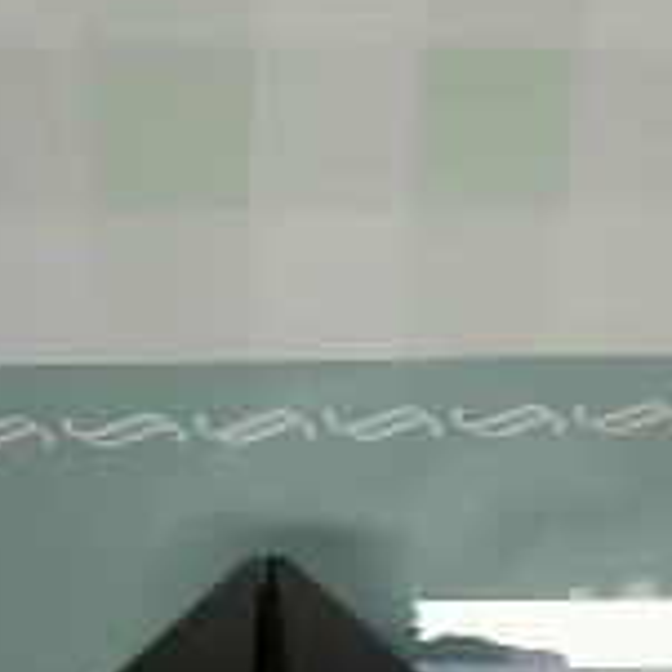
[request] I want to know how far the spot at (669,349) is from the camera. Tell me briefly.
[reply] The camera is 0.308 m from the spot at (669,349).
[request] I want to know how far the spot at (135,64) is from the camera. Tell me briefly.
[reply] The camera is 0.251 m from the spot at (135,64).
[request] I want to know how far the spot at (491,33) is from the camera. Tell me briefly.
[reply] The camera is 0.266 m from the spot at (491,33).
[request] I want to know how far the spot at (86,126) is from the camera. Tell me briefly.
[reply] The camera is 0.254 m from the spot at (86,126).
